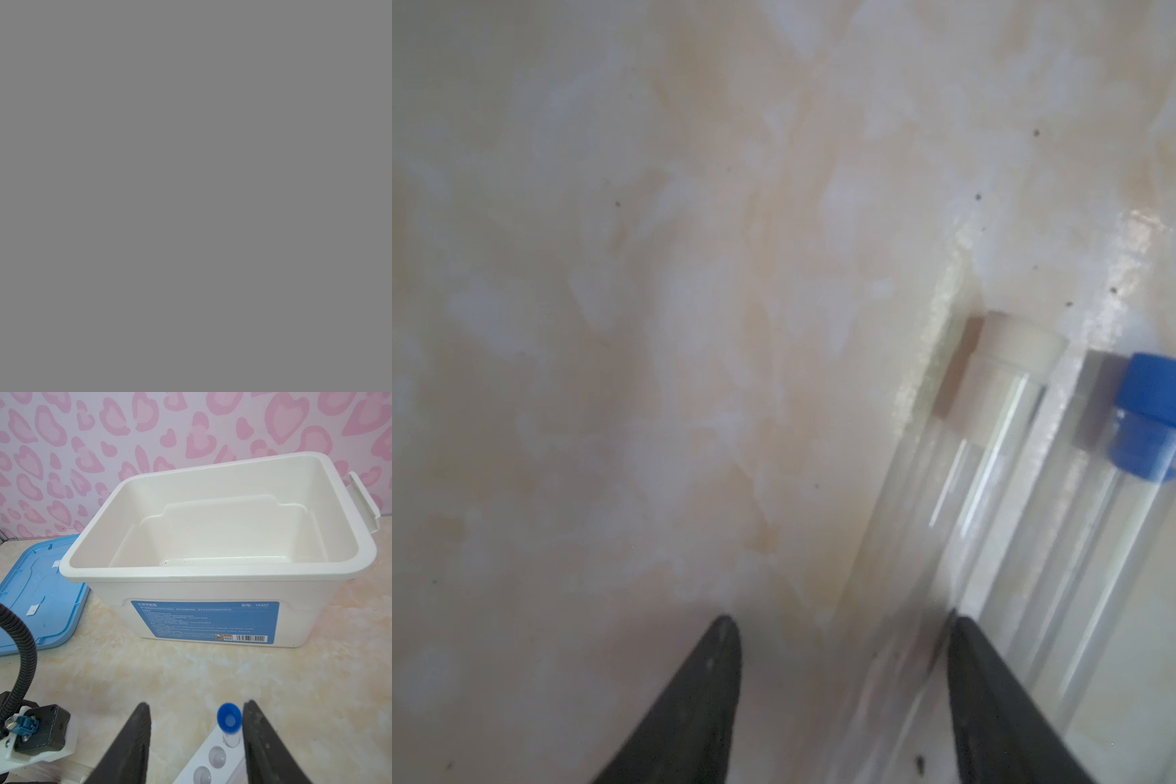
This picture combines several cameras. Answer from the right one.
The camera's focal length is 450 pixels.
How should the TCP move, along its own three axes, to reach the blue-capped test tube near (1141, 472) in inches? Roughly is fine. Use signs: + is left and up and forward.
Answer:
[-2, 1, 0]
